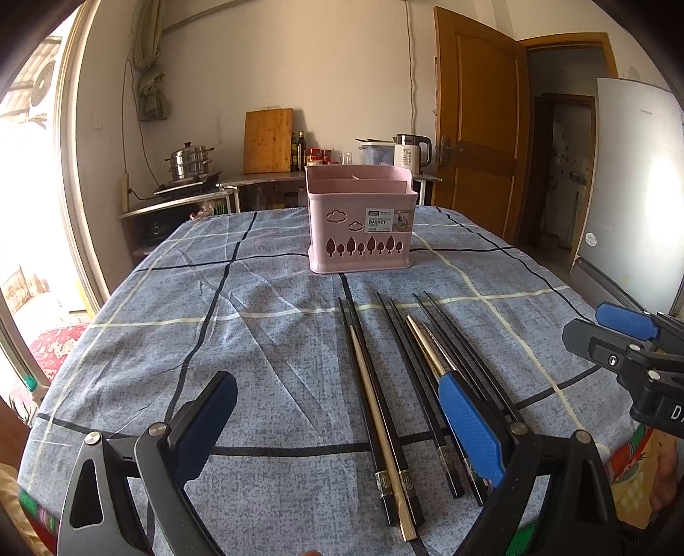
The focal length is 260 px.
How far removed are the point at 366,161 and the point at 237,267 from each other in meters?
1.41

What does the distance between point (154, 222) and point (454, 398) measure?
5.638 feet

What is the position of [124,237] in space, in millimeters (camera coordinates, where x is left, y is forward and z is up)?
(1259, 1129, 366)

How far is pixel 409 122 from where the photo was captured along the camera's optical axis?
1.48 m

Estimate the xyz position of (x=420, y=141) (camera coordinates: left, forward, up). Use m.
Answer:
(-0.439, 1.178, 0.846)

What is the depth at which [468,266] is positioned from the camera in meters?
0.37

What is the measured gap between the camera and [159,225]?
126.9 centimetres

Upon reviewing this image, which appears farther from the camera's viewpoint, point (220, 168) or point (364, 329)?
point (220, 168)

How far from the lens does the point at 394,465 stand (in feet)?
0.46

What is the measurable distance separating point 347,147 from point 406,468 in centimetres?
178.7

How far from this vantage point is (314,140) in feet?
4.88

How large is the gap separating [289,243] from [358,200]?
6.65 inches

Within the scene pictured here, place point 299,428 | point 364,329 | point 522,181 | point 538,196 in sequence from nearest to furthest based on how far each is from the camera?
point 299,428 < point 364,329 < point 522,181 < point 538,196

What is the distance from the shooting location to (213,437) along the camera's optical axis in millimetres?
78

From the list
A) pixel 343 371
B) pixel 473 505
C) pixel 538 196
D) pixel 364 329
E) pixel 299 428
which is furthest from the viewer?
pixel 538 196

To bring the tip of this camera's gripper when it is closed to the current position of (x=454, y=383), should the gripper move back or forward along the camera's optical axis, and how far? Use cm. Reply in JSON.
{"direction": "back", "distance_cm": 3.5}

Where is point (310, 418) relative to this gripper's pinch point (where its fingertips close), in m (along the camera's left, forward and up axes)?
(0.020, 0.043, -0.050)

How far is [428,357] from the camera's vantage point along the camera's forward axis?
8.82 inches

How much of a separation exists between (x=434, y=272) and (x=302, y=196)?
1400 mm

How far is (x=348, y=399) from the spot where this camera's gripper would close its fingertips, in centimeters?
7.1

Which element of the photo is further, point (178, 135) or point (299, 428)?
point (178, 135)

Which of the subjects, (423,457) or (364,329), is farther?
(364,329)

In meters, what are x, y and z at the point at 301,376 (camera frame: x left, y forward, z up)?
(0.031, 0.207, -0.063)

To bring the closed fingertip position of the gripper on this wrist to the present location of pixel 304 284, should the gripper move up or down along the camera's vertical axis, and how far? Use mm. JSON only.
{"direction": "up", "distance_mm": 53}

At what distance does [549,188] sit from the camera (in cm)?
232.1

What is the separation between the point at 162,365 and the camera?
0.670 ft
